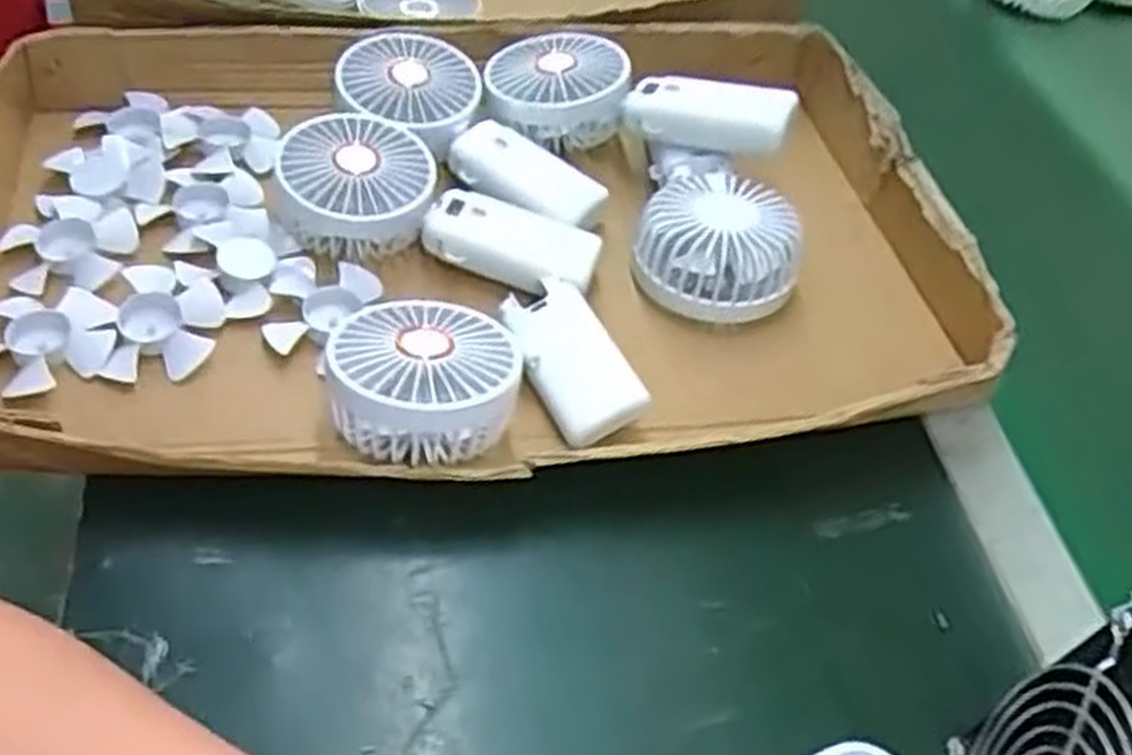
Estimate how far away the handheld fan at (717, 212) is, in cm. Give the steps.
Opposite edges: (712, 80), (712, 324)
True span ~ 13.6 cm
Span in pixels = 324 - 80 = 244 px
Focal length ~ 1000 px
Distance = focal length * true span / span in pixels = 1000 * 13.6 / 244 = 55.7 cm
